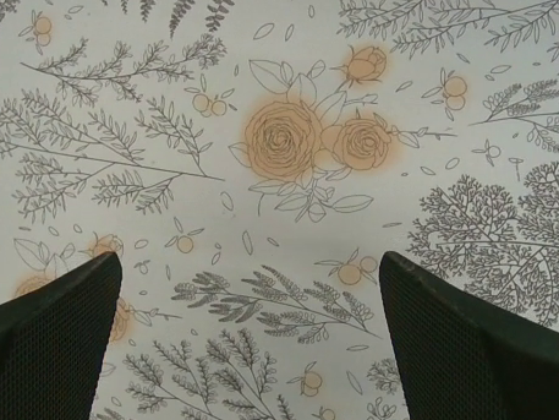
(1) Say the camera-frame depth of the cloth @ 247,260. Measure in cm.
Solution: 25.7
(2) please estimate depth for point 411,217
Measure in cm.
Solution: 24.4
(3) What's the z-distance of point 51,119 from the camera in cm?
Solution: 26.7
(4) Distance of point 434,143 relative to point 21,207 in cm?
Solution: 23.2
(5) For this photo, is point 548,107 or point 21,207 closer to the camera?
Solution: point 548,107
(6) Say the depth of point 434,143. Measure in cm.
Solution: 24.1
